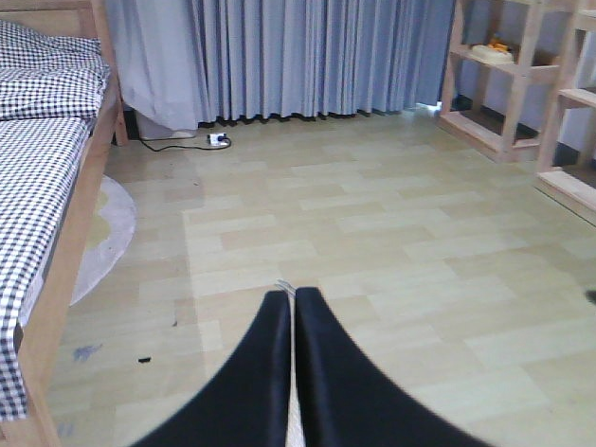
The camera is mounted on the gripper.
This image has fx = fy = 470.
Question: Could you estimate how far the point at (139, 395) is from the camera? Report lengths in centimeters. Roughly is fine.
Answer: Approx. 121 centimeters.

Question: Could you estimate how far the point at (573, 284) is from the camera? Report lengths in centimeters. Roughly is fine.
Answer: Approx. 166 centimeters.

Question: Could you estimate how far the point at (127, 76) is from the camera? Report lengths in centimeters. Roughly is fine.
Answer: Approx. 253 centimeters.

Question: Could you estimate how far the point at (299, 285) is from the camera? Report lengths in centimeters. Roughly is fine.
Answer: Approx. 161 centimeters.

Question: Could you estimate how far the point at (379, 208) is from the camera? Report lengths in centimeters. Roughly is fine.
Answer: Approx. 209 centimeters.

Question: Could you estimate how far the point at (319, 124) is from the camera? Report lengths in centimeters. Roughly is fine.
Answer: Approx. 304 centimeters.

